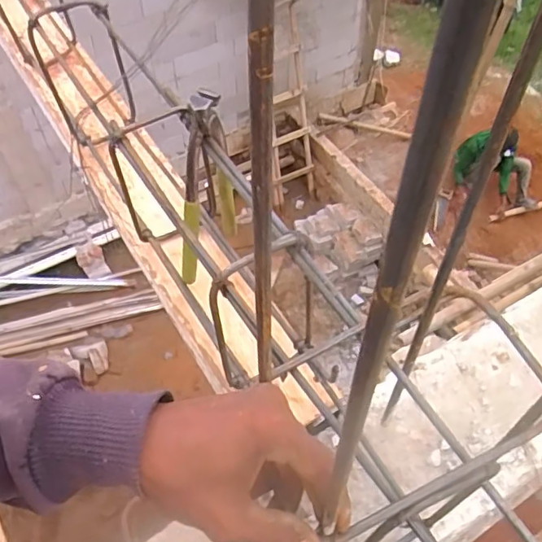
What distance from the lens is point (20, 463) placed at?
291mm

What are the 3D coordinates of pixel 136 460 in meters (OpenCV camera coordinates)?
(-0.070, 0.098, 0.287)

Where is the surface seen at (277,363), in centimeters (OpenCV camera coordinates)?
(0.4, 6.4, 38.3)

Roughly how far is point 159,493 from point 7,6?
108.1 centimetres

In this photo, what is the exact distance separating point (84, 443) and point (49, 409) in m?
0.030

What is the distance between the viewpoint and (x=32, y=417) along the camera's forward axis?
11.57 inches

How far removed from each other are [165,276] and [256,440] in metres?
0.401

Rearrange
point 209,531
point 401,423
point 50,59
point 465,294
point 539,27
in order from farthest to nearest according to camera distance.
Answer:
point 50,59
point 401,423
point 465,294
point 209,531
point 539,27

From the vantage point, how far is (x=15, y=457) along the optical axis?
0.949ft

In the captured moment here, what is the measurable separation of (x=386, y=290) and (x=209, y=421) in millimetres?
190

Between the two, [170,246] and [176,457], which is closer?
[176,457]

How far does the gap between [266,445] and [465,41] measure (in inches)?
9.57

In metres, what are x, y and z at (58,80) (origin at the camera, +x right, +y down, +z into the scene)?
(-0.335, -0.300, 0.872)

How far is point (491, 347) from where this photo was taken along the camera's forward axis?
62.8 centimetres

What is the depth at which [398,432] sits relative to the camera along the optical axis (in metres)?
0.576

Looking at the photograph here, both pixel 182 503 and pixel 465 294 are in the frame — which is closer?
pixel 182 503

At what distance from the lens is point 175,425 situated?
0.295m

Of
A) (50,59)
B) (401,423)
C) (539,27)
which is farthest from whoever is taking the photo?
(50,59)

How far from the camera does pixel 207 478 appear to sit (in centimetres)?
28.4

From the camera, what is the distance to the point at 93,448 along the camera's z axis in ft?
0.954

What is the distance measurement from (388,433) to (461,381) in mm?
106

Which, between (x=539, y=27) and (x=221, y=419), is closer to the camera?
(x=539, y=27)

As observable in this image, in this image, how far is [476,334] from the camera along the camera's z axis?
25.19 inches
